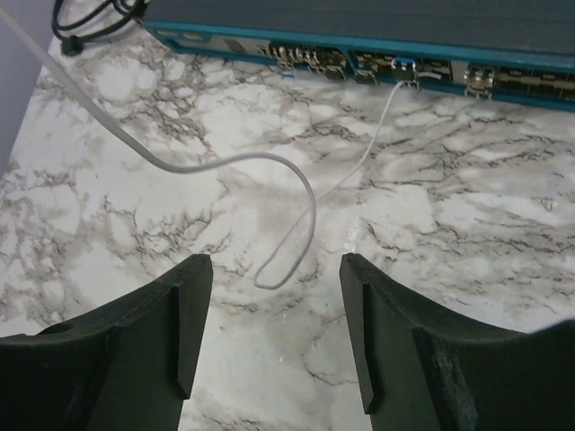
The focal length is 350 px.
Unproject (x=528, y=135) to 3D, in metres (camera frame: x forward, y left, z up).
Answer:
(0.189, -0.130, 0.045)

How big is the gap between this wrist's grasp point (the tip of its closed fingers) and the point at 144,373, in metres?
0.073

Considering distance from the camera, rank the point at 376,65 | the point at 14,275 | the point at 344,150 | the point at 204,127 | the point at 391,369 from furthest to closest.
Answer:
the point at 14,275 → the point at 204,127 → the point at 344,150 → the point at 376,65 → the point at 391,369

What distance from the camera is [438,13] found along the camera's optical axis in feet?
0.602

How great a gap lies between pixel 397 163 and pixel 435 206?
0.119 feet

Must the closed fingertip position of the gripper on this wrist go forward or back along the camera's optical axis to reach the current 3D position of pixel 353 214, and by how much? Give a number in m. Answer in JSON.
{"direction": "forward", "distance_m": 0.078}

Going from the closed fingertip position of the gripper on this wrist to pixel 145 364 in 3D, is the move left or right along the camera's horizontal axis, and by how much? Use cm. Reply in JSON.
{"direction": "left", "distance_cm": 2.9}

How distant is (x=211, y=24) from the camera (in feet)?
0.888

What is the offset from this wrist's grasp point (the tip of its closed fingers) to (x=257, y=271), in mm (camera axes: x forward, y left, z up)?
(103, 17, -19)

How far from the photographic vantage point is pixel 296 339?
0.744ft

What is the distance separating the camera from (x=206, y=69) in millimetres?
327

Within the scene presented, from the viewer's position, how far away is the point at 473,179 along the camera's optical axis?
0.648 ft

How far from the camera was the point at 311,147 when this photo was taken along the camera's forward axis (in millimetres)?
254

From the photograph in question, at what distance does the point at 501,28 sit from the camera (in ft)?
0.546

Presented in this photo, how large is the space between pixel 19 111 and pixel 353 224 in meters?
0.549

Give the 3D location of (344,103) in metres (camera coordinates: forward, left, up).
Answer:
(0.248, -0.038, 0.080)

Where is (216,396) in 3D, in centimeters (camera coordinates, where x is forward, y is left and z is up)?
(24.6, 5.2, -12.6)

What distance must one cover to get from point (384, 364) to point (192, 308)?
6.7 centimetres

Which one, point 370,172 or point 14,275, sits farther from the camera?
point 14,275

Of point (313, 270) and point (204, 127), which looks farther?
point (204, 127)

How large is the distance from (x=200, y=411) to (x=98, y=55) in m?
0.422

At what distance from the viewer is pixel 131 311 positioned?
86 mm

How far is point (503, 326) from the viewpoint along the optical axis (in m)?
0.176

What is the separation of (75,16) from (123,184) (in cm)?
31.1

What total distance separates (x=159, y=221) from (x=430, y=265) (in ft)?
0.745

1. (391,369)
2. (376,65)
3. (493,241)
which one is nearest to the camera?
(391,369)
